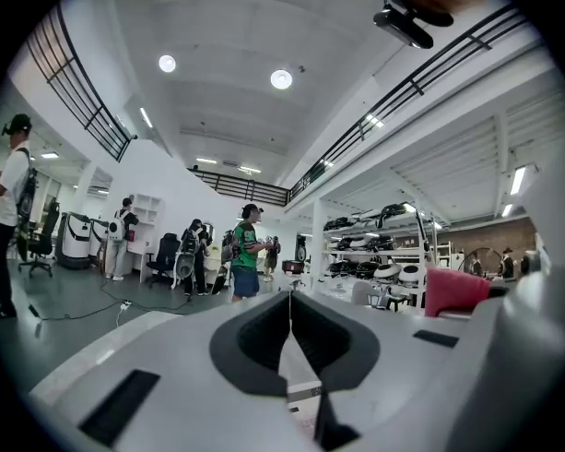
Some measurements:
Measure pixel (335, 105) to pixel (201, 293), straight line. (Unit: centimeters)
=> 563.0 cm.
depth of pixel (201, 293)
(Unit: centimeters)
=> 243.1 cm.
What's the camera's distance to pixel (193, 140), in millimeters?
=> 5482 mm.
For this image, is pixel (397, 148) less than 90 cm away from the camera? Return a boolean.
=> False
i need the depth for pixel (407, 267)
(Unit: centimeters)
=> 127.7 cm.
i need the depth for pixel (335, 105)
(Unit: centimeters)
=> 295.1 cm.
